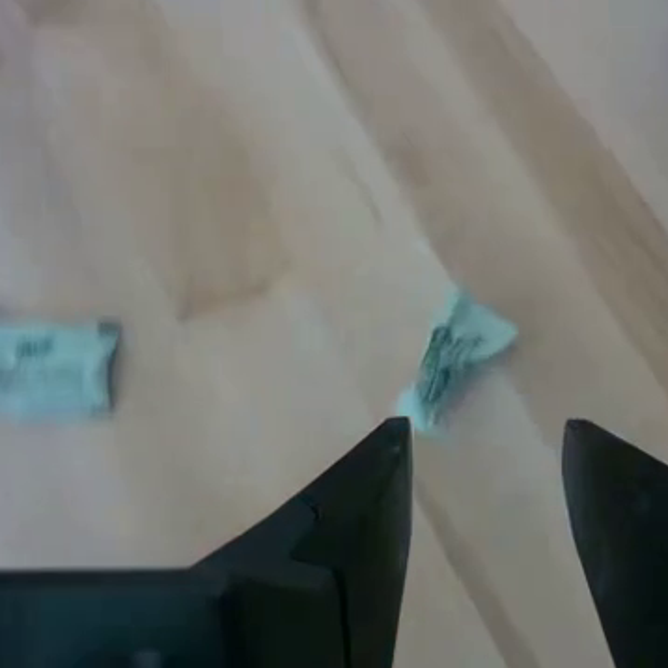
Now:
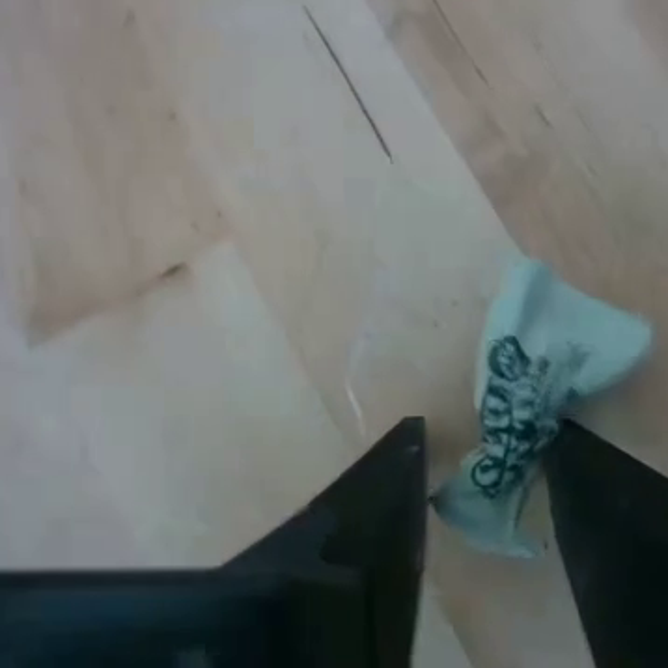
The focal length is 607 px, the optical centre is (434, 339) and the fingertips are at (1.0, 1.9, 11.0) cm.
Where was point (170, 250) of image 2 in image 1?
[260, 272]
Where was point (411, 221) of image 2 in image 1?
[394, 264]
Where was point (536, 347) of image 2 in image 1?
[456, 333]
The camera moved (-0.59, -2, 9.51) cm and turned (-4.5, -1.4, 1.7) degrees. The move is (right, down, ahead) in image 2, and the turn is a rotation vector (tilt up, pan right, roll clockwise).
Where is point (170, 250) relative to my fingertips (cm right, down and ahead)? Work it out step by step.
Match in image 1: (260, 272)
Lens distortion: small
Without the rotation = (260, 272) rotated by (4.5, 1.4, -1.7) degrees = (271, 229)
Shift in x = 271 − 170 = 101 px
Pixels from centre = 271 − 434 = -163 px
Depth = (focal length × move right − pixels from centre × move ahead) ÷ shift = (607 × (-0.59) − (-163) × 9.51) ÷ 101 = (-358.13 − (-1550.13)) ÷ 101 = 1192 ÷ 101 = 11.8 cm
Right of the camera = (x − centre x) × depth ÷ focal length = (170 − 434) × 11.8 ÷ 607 = -5.1 cm
Down from the camera = (y − centre y) × depth ÷ focal length = (250 − 339) × 11.8 ÷ 607 = -1.7 cm
From the fingertips = (right, down, depth) − fingertips = (-5.1, -1.7, 11.8) − (1.0, 1.9, 11.0) = (-6.1, -3.6, 0.8) cm
Between the fingers? no
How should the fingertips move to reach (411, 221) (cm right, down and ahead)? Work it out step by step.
Match in image 1: (394, 264)
Lens distortion: small
Without the rotation = (394, 264) rotated by (4.5, 1.4, -1.7) degrees = (406, 216)
Shift in x = 406 − 411 = -5 px, too small to triangulate
Depth by eye ≈ 11.6 cm
Right of the camera = (x − centre x) × depth ÷ focal length = (411 − 434) × 11.6 ÷ 607 = -0.4 cm
Down from the camera = (y − centre y) × depth ÷ focal length = (221 − 339) × 11.6 ÷ 607 = -2.3 cm
From the fingertips = (right, down, depth) − fingertips = (-0.4, -2.3, 11.6) − (1.0, 1.9, 11.0) = (-1.4, -4.2, 0.6) cm
Between the fingers? no
